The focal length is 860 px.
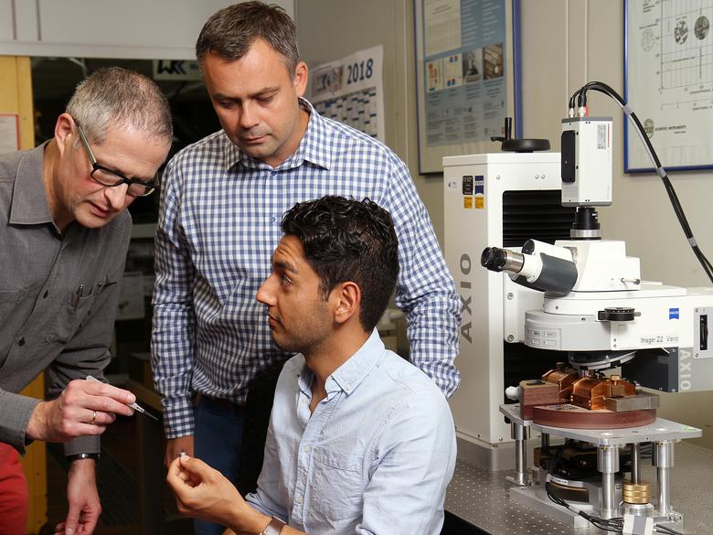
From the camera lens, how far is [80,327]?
2042mm

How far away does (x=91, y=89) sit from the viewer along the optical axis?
1.69 m

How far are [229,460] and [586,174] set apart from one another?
100 cm

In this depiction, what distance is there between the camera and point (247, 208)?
6.16 feet

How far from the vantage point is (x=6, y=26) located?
4.11 metres

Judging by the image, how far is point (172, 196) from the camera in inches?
78.0

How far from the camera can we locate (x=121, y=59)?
14.5ft

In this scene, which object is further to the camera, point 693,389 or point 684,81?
point 684,81

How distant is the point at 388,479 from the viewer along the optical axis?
1391 millimetres

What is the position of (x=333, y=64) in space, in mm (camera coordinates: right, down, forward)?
(-113, -985, 4172)

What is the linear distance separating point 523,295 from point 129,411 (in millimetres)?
997

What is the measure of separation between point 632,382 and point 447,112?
173 cm

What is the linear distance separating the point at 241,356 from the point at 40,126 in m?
4.43

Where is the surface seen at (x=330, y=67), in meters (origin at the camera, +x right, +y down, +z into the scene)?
(-0.13, -0.98, 4.21)

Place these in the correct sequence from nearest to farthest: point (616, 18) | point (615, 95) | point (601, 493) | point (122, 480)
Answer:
point (601, 493) → point (615, 95) → point (616, 18) → point (122, 480)

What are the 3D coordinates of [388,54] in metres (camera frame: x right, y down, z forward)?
(0.14, -0.92, 3.70)

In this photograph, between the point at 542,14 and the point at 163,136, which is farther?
the point at 542,14

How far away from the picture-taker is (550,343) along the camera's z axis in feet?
5.55

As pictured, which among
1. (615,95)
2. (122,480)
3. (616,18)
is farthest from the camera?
(122,480)

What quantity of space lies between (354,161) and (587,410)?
2.31 ft

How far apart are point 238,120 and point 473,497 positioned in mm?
936

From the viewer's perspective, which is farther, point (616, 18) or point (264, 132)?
point (616, 18)

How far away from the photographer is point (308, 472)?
1.52m
